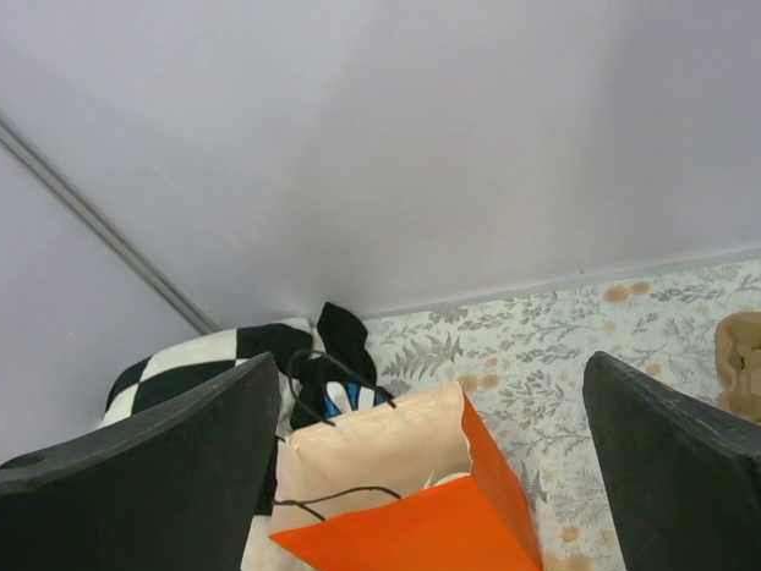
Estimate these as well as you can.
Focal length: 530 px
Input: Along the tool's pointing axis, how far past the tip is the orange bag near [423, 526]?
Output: 0.077 m
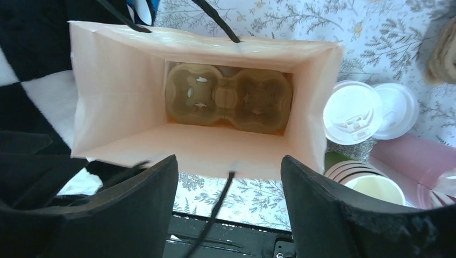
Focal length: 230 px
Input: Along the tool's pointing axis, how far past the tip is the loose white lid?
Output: 0.188 m
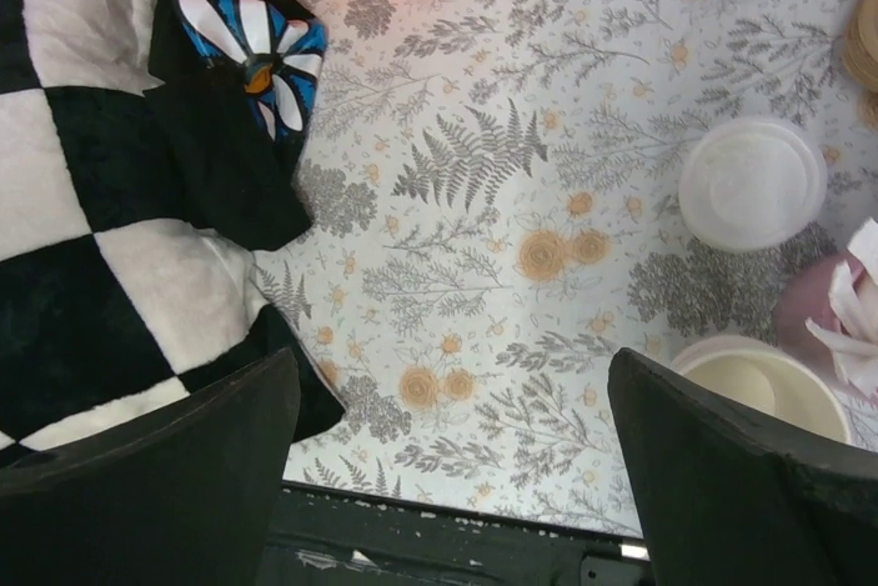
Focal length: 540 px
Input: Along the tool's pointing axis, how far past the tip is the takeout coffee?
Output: 0.224 m
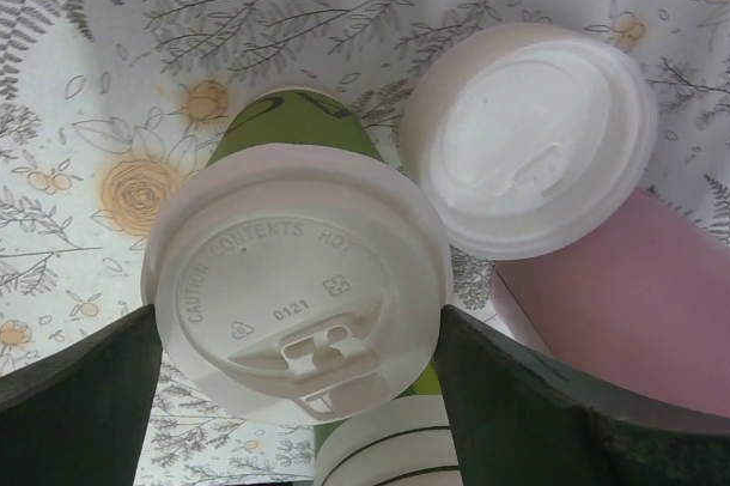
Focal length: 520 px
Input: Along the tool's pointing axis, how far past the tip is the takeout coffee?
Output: 0.052 m
